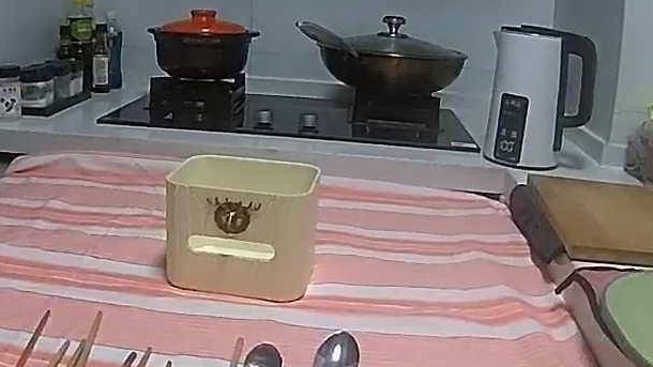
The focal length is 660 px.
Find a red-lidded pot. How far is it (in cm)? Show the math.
Pixel: (195, 48)
Endpoints: (155, 44), (249, 44)
Span in the image = 249 - 155 = 94 px
Real span ~ 20.7 cm
Distance = focal length * real span / span in the image = 660 * 20.7 / 94 = 145.3 cm
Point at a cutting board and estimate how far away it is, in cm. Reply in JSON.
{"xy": [606, 222], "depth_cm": 77.0}
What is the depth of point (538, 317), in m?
0.669
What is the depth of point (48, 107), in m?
1.377
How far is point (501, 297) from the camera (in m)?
0.715
